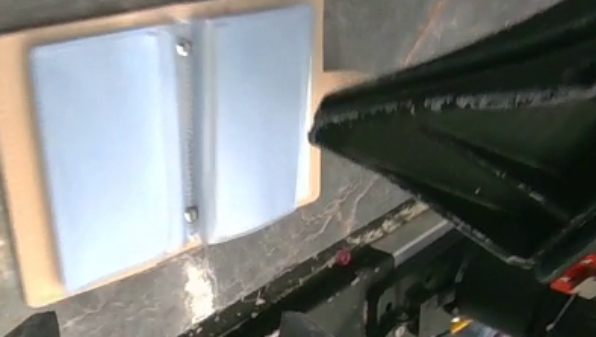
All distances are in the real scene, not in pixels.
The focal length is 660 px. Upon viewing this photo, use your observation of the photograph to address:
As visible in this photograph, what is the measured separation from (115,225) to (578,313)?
272 mm

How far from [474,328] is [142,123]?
359 millimetres

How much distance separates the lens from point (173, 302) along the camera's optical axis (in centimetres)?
29.6

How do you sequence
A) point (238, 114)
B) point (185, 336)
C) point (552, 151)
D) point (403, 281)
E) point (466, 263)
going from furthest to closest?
1. point (466, 263)
2. point (403, 281)
3. point (185, 336)
4. point (238, 114)
5. point (552, 151)

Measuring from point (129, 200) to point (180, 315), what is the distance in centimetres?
7.7

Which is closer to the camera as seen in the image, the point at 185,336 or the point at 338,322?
the point at 185,336

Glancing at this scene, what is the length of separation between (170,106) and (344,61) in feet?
0.362

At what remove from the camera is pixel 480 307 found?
1.472 ft

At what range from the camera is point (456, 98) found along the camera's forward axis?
0.652ft

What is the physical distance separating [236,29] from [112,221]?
9.0cm

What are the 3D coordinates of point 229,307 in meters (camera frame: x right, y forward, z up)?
(-0.035, 0.324, -0.070)

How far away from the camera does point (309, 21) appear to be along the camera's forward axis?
300mm

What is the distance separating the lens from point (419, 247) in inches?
17.40

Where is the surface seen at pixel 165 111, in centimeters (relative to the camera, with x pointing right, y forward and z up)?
(-5.2, 25.4, 2.2)

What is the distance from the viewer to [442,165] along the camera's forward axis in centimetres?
21.9

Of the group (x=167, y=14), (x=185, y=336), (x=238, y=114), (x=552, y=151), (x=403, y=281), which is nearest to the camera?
(x=552, y=151)

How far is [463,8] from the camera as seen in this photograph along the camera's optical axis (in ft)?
1.293

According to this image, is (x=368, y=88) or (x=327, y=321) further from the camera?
(x=327, y=321)

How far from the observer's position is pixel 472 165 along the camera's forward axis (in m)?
0.216

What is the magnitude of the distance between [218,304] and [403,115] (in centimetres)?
15.4

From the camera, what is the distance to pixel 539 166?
21.1 cm

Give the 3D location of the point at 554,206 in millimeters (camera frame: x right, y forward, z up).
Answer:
(72, 205, -12)

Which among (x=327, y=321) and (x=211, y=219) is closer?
(x=211, y=219)
